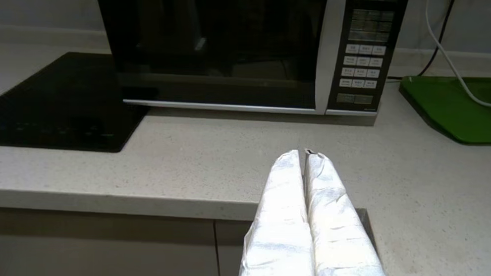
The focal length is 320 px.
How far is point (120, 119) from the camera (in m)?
0.598
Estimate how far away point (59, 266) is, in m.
0.616
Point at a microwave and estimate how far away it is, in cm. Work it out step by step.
Location: (249, 55)
Opposite edges: (113, 57), (391, 57)
Apparent size = 391 - 113 = 278 px
Physical size: about 47.6 cm
Distance from the camera = focal length * physical size / apparent size = 320 * 47.6 / 278 = 54.8 cm
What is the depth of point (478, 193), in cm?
50.3
